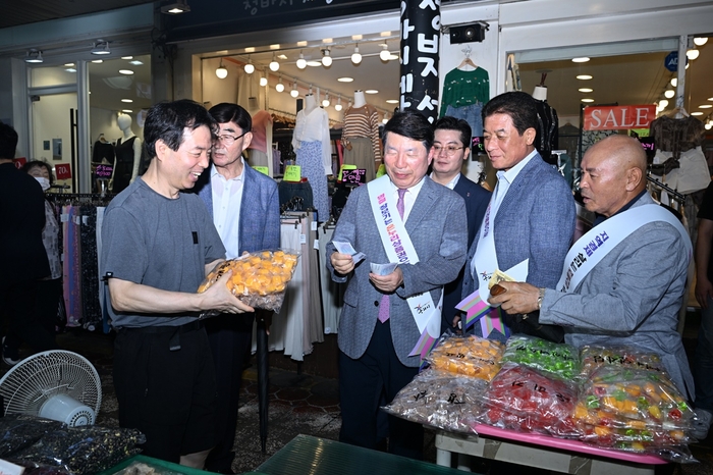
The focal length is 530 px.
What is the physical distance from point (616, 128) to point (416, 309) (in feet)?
11.9

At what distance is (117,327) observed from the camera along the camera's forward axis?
206 centimetres

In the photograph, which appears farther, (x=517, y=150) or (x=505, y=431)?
(x=517, y=150)

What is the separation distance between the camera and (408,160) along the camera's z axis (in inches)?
95.7

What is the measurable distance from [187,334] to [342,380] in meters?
0.84

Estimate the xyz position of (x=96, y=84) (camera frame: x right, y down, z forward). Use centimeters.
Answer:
(-406, -239, 825)

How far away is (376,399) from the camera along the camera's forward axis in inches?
101

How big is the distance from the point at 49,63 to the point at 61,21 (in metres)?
0.76

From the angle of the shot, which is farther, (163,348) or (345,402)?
(345,402)

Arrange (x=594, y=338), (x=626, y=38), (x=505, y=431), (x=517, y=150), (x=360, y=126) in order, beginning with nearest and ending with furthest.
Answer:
1. (x=505, y=431)
2. (x=594, y=338)
3. (x=517, y=150)
4. (x=626, y=38)
5. (x=360, y=126)

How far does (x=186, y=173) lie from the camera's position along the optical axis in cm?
207

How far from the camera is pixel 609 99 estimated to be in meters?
6.82

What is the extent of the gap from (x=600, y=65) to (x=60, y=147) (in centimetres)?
820

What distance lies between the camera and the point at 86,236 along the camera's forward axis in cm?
534

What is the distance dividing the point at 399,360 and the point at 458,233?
0.65 metres

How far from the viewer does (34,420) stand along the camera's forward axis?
1531 millimetres

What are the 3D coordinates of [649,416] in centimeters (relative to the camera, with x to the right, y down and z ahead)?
(82, 50, 147)

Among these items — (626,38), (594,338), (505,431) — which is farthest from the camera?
(626,38)

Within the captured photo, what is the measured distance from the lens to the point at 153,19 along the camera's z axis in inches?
281

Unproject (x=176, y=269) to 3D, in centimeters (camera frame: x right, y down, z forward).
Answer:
(-71, 13, 207)

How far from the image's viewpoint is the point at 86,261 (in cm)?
538

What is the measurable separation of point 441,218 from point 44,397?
180cm

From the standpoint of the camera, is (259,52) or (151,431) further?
(259,52)
